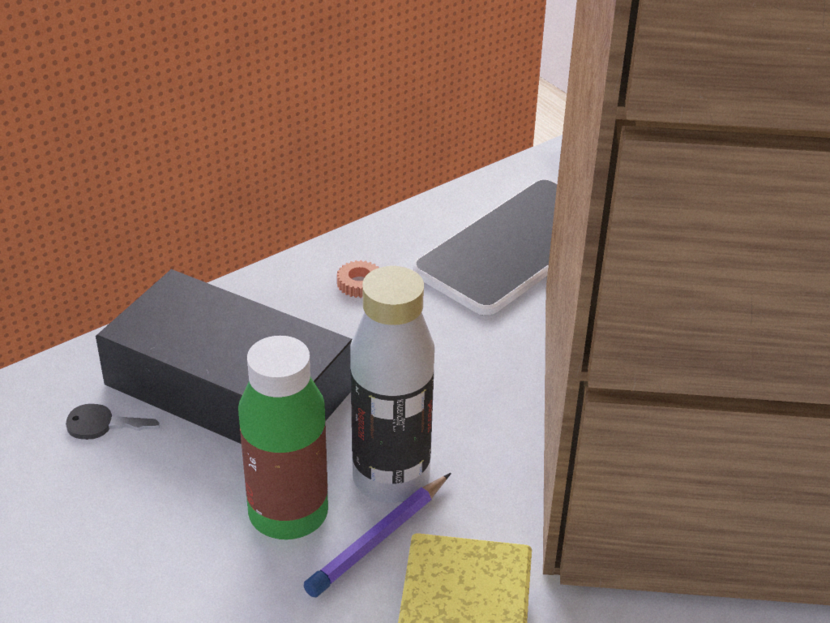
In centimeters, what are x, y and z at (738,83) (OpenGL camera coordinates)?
(11.6, 8.2, -47.3)

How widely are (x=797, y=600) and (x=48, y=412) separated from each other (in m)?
0.424

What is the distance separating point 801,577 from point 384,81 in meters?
0.835

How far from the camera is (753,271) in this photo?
526 millimetres

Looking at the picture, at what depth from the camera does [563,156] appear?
746mm

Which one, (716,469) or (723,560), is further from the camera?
(723,560)

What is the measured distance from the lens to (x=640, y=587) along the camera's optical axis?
658mm

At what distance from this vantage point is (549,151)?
0.978m

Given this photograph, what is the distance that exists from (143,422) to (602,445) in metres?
0.284

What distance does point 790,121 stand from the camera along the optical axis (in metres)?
0.481

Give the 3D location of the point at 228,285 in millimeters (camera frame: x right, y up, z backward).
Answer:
(-121, 17, -851)

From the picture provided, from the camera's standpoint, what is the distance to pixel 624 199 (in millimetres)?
510

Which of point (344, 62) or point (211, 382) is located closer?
point (211, 382)

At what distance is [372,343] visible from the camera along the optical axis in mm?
648

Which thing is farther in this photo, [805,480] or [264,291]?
[264,291]

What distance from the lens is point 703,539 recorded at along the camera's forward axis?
0.632m

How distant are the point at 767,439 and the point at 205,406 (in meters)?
0.314
